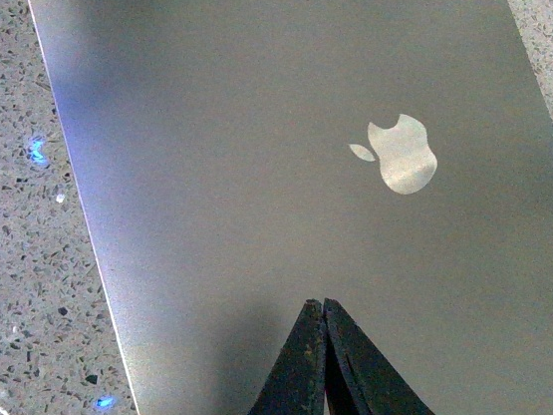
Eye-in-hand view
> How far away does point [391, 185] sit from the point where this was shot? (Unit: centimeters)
I'd estimate 16.2 centimeters.
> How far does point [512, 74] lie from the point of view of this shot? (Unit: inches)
Around 7.9 inches.
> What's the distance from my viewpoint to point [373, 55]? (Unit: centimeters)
Approximately 17.5 centimeters.
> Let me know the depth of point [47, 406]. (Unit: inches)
Maybe 5.0 inches.
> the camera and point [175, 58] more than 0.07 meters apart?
yes
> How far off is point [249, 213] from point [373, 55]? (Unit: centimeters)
Roughly 9.4 centimeters.
